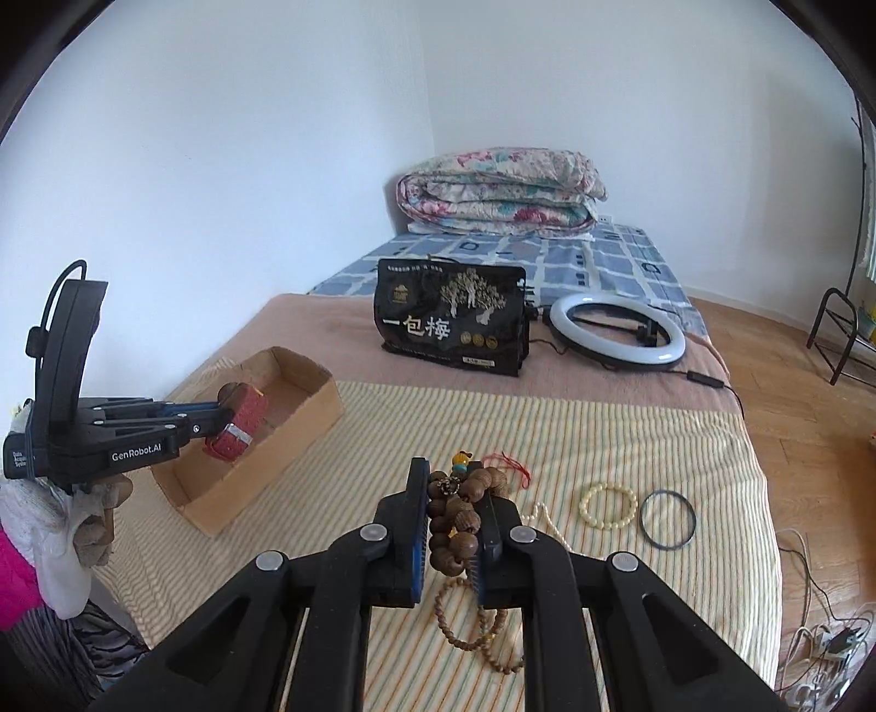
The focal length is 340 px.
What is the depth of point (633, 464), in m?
0.324
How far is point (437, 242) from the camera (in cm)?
109.6
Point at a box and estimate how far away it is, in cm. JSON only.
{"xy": [208, 491], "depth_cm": 27.1}
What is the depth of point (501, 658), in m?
0.197
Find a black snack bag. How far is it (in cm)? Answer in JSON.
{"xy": [457, 315], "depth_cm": 47.4}
